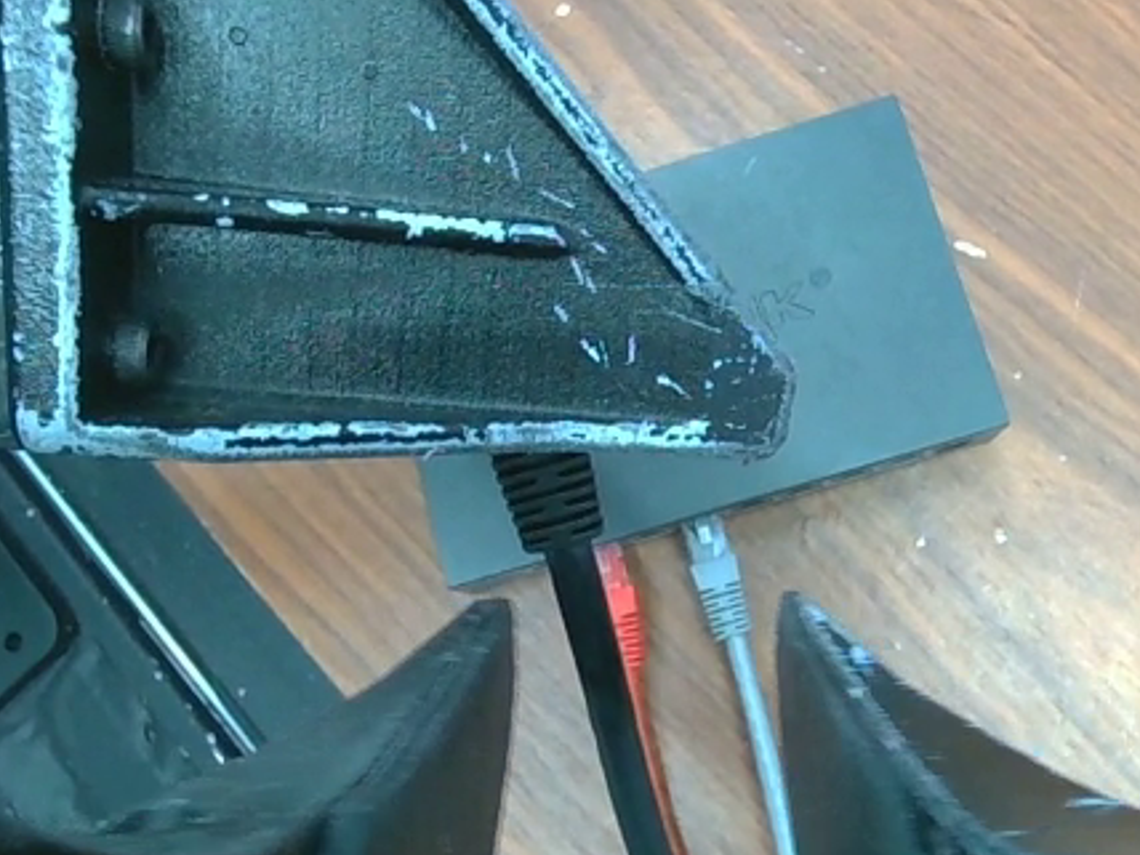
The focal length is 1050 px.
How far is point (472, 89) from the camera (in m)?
0.103
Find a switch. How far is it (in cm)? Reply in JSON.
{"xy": [843, 350], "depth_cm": 28.4}
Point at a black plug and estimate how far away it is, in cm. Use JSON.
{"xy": [547, 496], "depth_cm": 13.1}
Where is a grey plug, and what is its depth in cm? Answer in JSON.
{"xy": [709, 560], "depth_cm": 28.9}
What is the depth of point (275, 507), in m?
0.323
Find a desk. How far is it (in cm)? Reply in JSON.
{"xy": [1109, 81], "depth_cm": 31.2}
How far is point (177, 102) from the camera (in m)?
0.096
